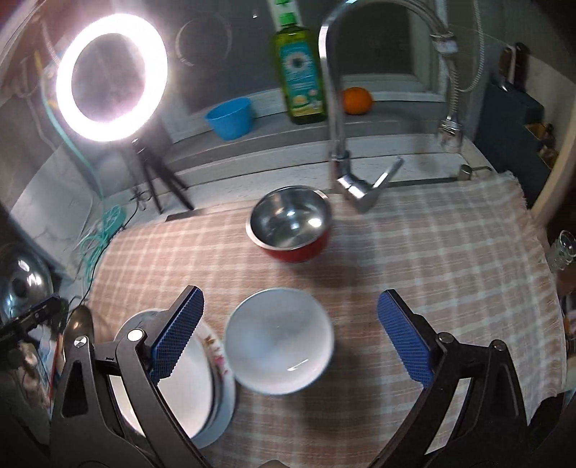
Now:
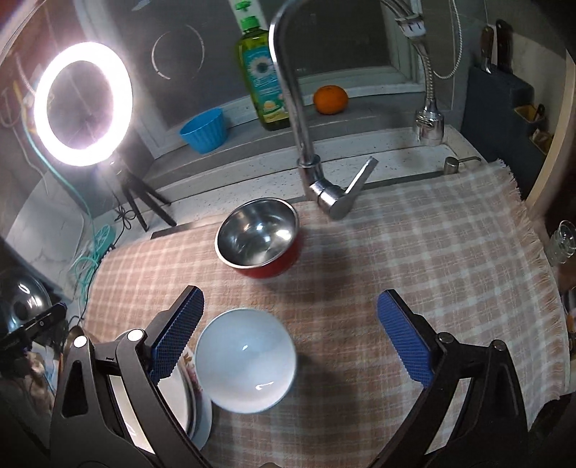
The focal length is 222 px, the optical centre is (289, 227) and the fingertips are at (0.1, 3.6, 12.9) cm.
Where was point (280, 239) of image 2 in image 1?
[310, 226]
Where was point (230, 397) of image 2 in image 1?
[259, 379]
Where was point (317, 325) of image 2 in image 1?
[344, 310]
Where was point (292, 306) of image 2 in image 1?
[320, 291]
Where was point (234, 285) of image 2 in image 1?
[261, 269]
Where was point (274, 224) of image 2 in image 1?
[306, 212]
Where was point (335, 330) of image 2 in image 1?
[361, 314]
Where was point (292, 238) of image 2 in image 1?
[324, 226]
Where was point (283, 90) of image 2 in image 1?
[325, 86]
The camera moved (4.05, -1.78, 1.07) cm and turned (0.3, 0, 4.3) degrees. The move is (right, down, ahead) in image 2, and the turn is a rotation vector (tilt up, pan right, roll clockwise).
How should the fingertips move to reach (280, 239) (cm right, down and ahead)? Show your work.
Match in image 1: (310, 226)
Lens distortion: small
With the camera's turn undone = (310, 226) rotated by (-0.3, 0, -4.3) degrees = (310, 226)
Parallax in x = 310 - 280 = 30 px
Pixels from centre = 310 - 289 = 21 px
Depth = (focal length * move right - pixels from centre * move ahead) / parallax = (222 * 4.05 - 21 * 1.07) / 30 = (899.1 - 22.47) / 30 = 876.63 / 30 = 29.2 cm
Right of the camera = (x - centre x) * depth / focal length = (280 - 289) * 29.2 / 222 = -1.2 cm
Down from the camera = (y - centre y) * depth / focal length = (239 - 227) * 29.2 / 222 = 1.6 cm
From the fingertips = (right, down, depth) - fingertips = (-1.2, 1.6, 29.2) - (0.1, 3.6, 12.9) = (-1.3, -2.0, 16.3) cm
Between the fingers? no
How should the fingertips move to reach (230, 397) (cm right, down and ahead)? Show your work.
Match in image 1: (259, 379)
Lens distortion: too large to triangulate
Depth by eye: about 16.4 cm
Right of the camera: about -5.7 cm
Down from the camera: about 16.7 cm
From the fingertips = (right, down, depth) - fingertips = (-5.7, 16.7, 16.4) - (0.1, 3.6, 12.9) = (-5.8, 13.1, 3.5) cm
Between the fingers? no
